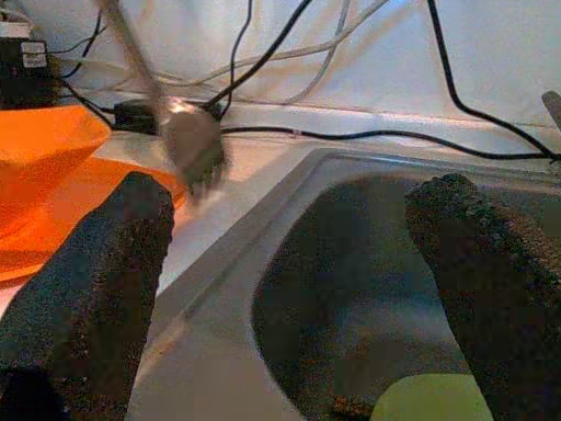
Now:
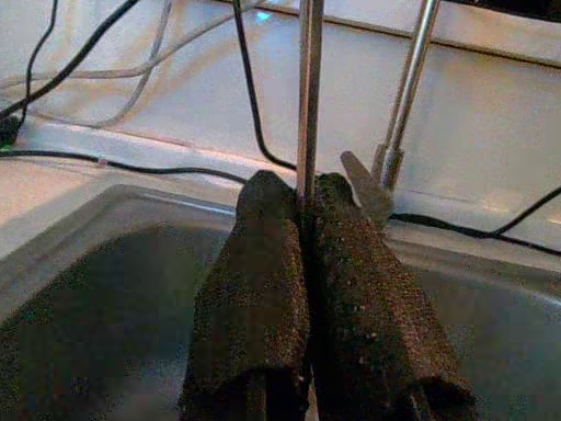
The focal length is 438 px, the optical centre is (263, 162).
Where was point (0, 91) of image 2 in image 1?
[208, 83]
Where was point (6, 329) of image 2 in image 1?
[282, 245]
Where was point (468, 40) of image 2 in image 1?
out of view
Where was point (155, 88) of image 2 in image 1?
[337, 62]
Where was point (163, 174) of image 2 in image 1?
[351, 140]
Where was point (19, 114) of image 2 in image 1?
[224, 100]
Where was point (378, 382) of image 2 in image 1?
on the gripper
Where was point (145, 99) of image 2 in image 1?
[329, 73]
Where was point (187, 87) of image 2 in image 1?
[369, 56]
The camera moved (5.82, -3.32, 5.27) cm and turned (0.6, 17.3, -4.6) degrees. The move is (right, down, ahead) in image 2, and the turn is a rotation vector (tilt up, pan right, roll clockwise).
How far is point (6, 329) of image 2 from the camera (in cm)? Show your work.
Same point in image 1: (282, 245)
Lens distortion: small
Corrected for the turn = (282, 245) rotated by (-0.6, -17.3, 4.6) degrees = (140, 249)
Shift in x = 140 − 6 = 134 px
Pixels from centre = 140 − 263 = -123 px
Depth = (focal length × move right − pixels from centre × move ahead) / shift = (438 × 5.82 − (-123) × 5.27) / 134 = (2549.16 − (-648.21)) / 134 = 3197.37 / 134 = 23.9 cm
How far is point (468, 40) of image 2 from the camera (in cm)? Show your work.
Same point in image 1: out of view, so can't triangulate
Depth ≈ 41.6 cm
